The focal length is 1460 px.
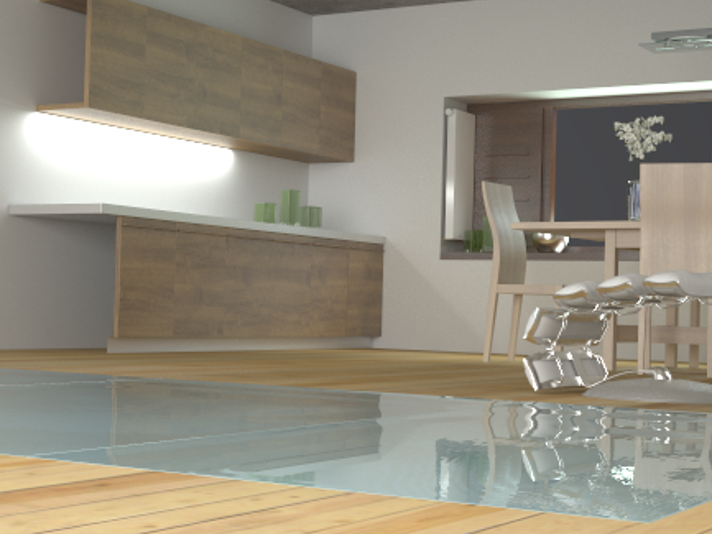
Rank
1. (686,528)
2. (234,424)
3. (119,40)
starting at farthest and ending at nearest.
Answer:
(119,40) > (234,424) > (686,528)

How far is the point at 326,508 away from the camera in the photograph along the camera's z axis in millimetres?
2023

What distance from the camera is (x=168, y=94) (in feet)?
28.2

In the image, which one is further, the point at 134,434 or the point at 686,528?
the point at 134,434

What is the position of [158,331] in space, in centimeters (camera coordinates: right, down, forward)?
(-111, 36, 811)

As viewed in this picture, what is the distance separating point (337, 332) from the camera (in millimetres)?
9934

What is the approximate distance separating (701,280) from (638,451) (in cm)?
204

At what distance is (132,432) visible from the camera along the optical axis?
307cm

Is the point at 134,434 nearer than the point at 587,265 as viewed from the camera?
Yes

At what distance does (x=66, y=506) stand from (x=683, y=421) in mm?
2419

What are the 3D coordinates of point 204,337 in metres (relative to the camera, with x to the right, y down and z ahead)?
(-0.90, 0.42, 8.64)

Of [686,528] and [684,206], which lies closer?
[686,528]

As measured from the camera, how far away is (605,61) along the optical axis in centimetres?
980

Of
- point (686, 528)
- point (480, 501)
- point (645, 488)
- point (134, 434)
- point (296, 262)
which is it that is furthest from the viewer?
point (296, 262)

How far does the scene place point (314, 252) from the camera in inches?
380

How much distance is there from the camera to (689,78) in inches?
375

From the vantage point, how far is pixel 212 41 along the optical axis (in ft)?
29.6

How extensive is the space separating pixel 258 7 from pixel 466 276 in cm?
237

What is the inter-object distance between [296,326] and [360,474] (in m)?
7.00

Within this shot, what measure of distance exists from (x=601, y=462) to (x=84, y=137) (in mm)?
6168

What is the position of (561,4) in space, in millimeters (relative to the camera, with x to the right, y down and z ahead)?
(1371, -1767, 9955)

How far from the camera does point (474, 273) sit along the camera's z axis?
401 inches

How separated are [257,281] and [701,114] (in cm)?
323
